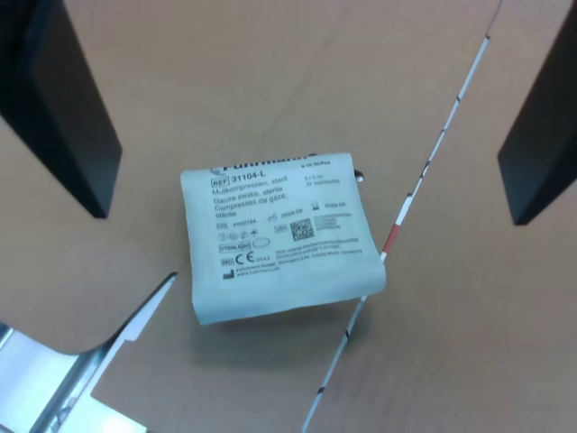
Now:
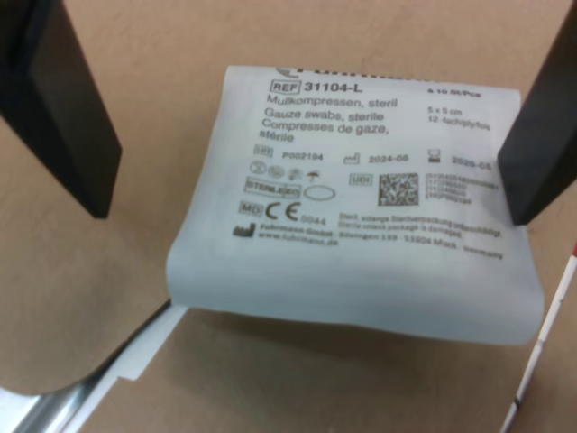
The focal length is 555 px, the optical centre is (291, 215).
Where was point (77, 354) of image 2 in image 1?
[99, 328]
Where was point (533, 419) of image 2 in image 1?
[363, 345]
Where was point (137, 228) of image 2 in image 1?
[128, 249]
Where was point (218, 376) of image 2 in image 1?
[184, 335]
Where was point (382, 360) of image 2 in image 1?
[280, 318]
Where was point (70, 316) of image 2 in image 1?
[92, 306]
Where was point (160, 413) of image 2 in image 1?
[151, 358]
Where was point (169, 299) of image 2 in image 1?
[151, 292]
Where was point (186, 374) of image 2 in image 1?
[165, 335]
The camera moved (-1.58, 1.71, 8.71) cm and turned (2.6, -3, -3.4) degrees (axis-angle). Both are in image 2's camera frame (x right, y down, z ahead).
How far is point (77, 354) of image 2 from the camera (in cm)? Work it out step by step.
Same point in image 1: (99, 328)
Lens distortion: small
Without the rotation = (99, 328) rotated by (-2.6, 3, 3.4) degrees = (122, 342)
Shift in x = 122 − 77 = 45 px
Pixels from centre = 122 − 291 = -169 px
Depth = (focal length × move right − pixels from centre × move ahead) ÷ shift = (555 × (-1.58) − (-169) × 8.71) ÷ 45 = (-876.9 − (-1471.99)) ÷ 45 = 595.09 ÷ 45 = 13.2 cm
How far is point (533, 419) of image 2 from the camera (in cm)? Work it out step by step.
Same point in image 1: (363, 345)
Lens distortion: small
Without the rotation = (363, 345) rotated by (-2.6, 3, 3.4) degrees = (385, 378)
Shift in x = 385 − 533 = -148 px
Pixels from centre = 385 − 291 = 94 px
Depth = (focal length × move right − pixels from centre × move ahead) ÷ shift = (555 × (-1.58) − 94 × 8.71) ÷ (-148) = (-876.9 − 818.74) ÷ (-148) = -1695.64 ÷ (-148) = 11.5 cm
